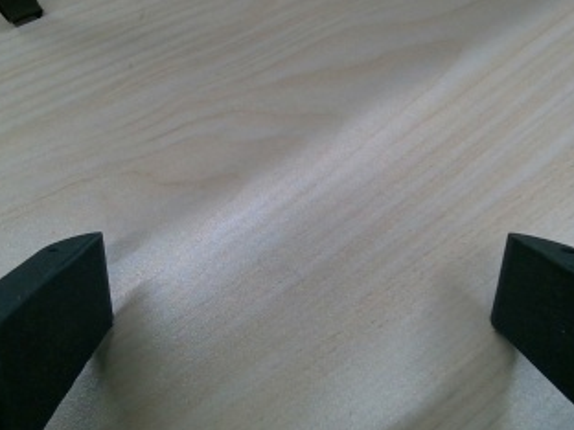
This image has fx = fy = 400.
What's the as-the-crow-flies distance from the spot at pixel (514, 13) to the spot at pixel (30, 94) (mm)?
234 mm
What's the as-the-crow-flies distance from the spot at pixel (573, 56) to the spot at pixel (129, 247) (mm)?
211 mm
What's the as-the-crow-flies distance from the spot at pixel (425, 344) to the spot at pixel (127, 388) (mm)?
91 mm
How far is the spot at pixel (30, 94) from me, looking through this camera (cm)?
17.1 cm
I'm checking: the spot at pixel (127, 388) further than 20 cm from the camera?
no
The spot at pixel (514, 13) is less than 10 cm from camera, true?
no
